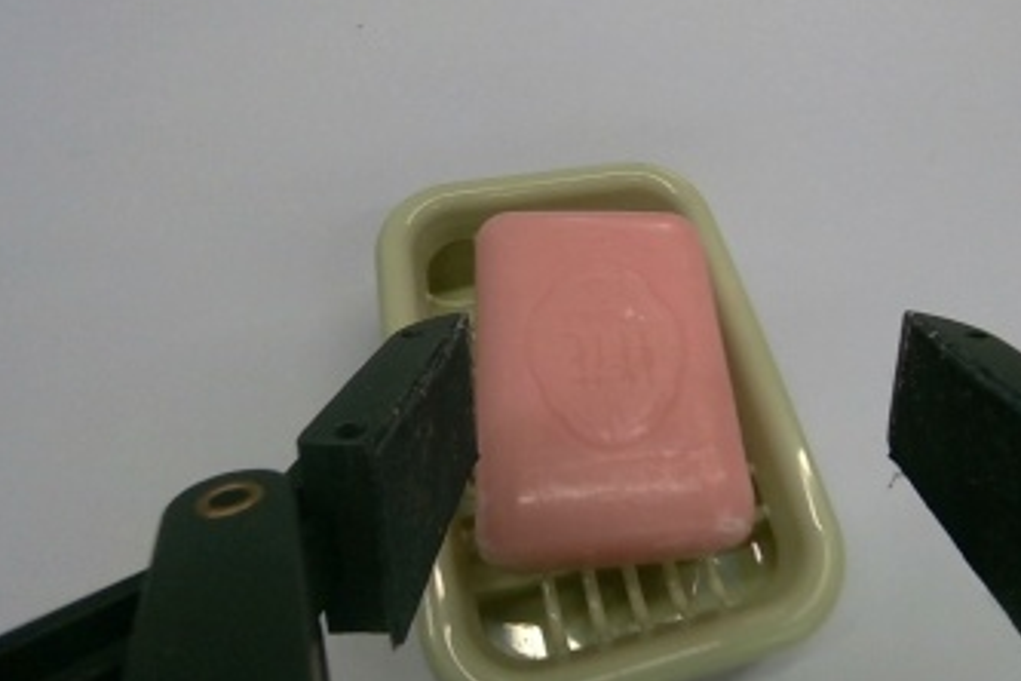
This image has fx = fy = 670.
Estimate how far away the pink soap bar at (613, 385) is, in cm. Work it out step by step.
True size ≈ 7.4 cm
Edges: (610, 214), (617, 563)
Size in pixels = sqrt((617 - 610)^2 + (563 - 214)^2) = 349 px
Depth = focal length * true size / size in pixels = 670 * 7.4 / 349 = 14.2 cm
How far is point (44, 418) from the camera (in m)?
0.160
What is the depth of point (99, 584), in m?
0.144
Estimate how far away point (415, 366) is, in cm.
8.3
